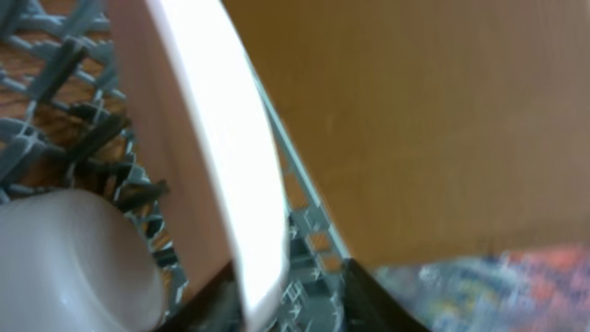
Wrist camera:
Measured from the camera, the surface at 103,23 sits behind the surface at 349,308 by 19 centimeters.
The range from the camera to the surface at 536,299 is 50 centimeters.
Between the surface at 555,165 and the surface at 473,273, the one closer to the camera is the surface at 555,165.
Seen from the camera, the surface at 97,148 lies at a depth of 23 centimeters.
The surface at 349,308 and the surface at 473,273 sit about 56 centimeters from each other.
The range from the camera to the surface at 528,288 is 50 centimeters.
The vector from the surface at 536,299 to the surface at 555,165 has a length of 25 centimeters.
